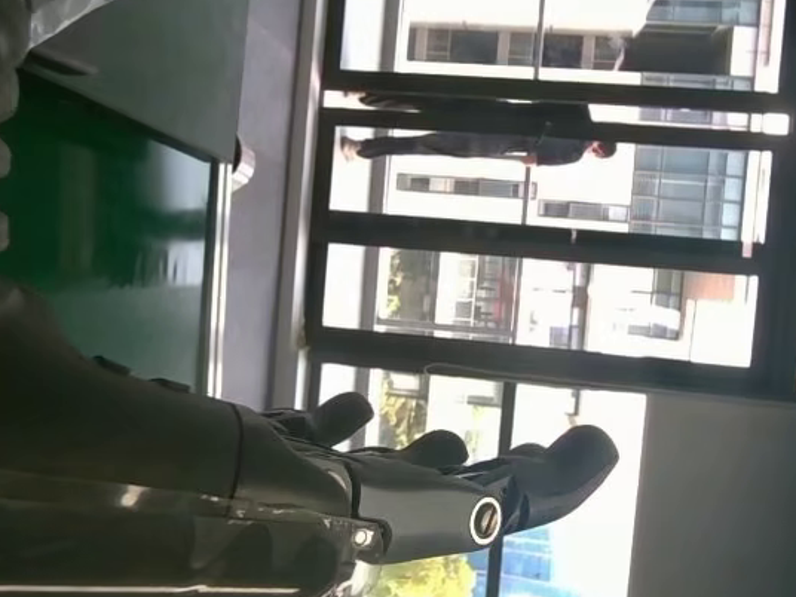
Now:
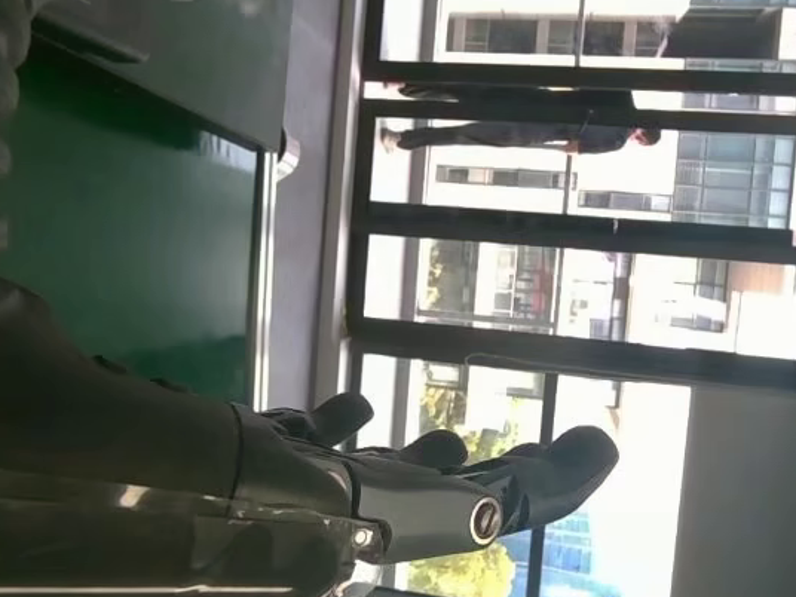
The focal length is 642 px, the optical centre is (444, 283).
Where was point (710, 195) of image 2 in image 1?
[666, 206]
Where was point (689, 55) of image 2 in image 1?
[645, 70]
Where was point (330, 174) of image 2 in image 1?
[289, 183]
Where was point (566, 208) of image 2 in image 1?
[525, 218]
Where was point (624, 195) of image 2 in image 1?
[583, 205]
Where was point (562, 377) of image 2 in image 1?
[521, 386]
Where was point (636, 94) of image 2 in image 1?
[593, 107]
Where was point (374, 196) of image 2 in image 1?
[334, 205]
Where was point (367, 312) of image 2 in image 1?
[326, 321]
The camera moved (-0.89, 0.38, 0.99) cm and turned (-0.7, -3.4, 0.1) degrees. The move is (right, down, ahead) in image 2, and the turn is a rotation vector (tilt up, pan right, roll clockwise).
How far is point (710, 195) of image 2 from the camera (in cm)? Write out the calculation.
Match in image 1: (666, 206)
Lens distortion: small
Without the rotation = (666, 206) rotated by (0.7, 3.4, -0.1) degrees = (710, 196)
Shift in y = 196 - 195 = 1 px, too small to triangulate
Estimated depth ≈ 266.0 cm
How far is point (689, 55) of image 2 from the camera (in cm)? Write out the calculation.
Match in image 1: (645, 70)
Lens distortion: small
Without the rotation = (645, 70) rotated by (0.7, 3.4, -0.1) degrees = (688, 56)
Shift in x = 688 - 689 = -1 px, too small to triangulate
Estimated depth ≈ 273.9 cm
